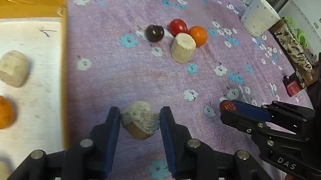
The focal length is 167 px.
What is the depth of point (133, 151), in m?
0.15
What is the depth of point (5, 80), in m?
0.13
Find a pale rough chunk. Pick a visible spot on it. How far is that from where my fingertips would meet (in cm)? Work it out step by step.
Where the fingertips would meet: pixel (138, 111), depth: about 13.1 cm
Pale rough chunk: pixel (140, 120), depth: about 10.4 cm
Forward = object depth - fingertip depth = 10.4 - 13.1 = -2.7 cm
Right of the fingertips: about 0.1 cm
Down from the fingertips: about -0.1 cm
Straight-line distance = sqrt(forward^2 + right^2 + down^2) = sqrt((-2.7)^2 + 0.1^2 + (-0.1)^2) = 2.7 cm
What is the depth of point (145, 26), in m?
0.26
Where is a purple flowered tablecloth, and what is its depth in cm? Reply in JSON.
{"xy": [114, 11], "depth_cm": 25.3}
